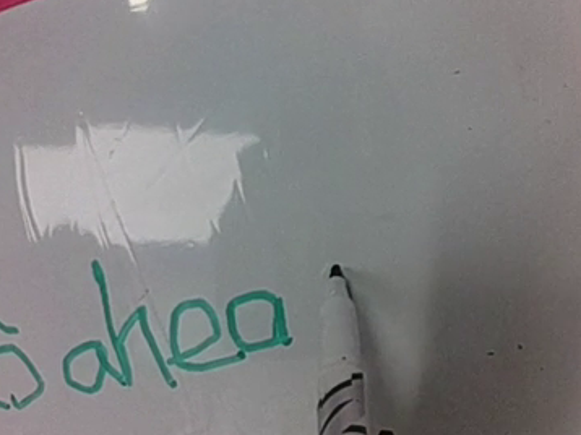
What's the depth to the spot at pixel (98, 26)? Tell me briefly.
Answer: 126 millimetres or so.
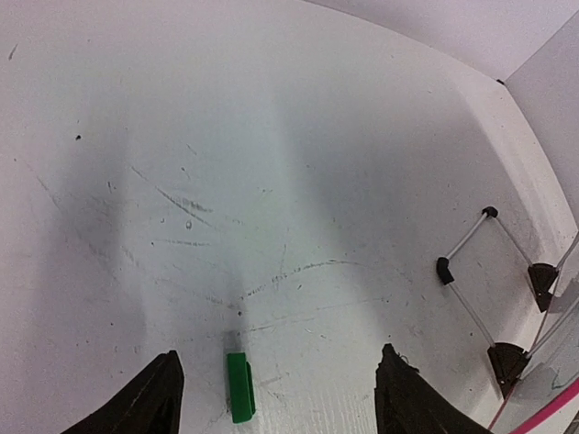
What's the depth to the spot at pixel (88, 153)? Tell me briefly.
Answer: 190 millimetres or so.
